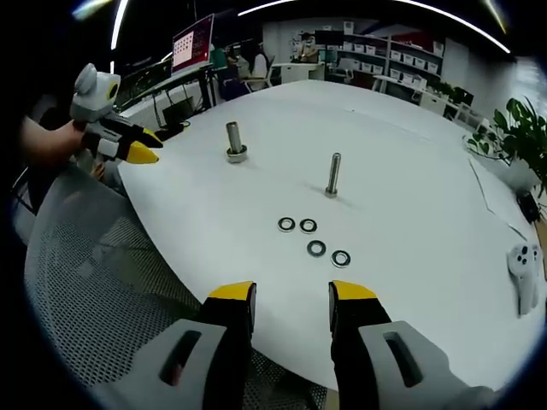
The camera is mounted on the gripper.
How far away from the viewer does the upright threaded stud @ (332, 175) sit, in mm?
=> ~208 millimeters
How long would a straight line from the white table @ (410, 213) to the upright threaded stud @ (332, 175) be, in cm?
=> ~12.3 centimeters
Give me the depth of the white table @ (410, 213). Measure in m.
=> ~0.202 meters
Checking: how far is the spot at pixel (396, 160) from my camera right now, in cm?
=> ~29.0 centimeters
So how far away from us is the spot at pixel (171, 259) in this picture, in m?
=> ~0.173 meters
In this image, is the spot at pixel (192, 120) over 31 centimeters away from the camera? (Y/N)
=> Y
